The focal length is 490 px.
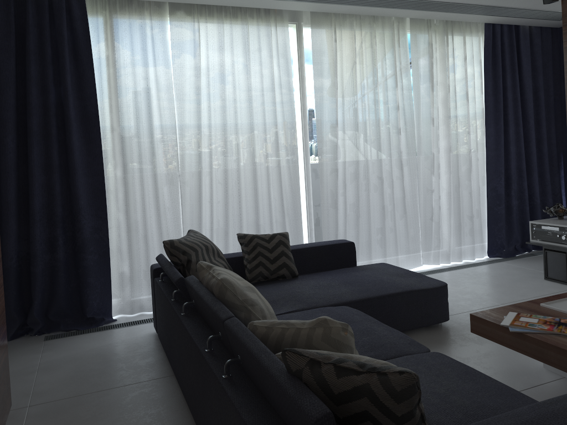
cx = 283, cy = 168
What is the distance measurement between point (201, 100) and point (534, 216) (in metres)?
3.97

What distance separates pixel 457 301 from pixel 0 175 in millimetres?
3608

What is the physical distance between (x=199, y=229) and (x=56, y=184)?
3.85ft

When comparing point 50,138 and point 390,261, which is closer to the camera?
point 50,138

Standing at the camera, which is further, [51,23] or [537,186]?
[537,186]

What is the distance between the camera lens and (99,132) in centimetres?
385

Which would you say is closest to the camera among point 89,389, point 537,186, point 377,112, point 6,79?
point 89,389

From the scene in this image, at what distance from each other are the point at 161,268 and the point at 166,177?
912 mm

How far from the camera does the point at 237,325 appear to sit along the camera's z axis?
1.81 metres

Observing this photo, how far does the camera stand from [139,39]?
13.2ft

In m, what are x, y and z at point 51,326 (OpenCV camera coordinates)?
(-1.77, 1.21, 3.73)

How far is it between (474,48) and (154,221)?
12.5 feet

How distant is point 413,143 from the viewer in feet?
16.3

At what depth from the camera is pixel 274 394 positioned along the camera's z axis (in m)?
1.42

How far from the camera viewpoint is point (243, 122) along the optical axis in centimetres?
439

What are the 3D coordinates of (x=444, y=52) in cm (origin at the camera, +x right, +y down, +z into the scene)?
(168, -122, 510)

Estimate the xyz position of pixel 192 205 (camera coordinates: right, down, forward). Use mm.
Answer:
(-779, 311, 4210)

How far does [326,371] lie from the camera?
1.30 m

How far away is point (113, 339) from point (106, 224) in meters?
0.89

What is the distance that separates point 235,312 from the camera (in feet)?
7.32

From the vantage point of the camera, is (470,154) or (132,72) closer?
(132,72)

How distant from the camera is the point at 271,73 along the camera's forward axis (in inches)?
174

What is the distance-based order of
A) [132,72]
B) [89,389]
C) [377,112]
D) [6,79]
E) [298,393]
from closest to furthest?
[298,393] → [89,389] → [6,79] → [132,72] → [377,112]
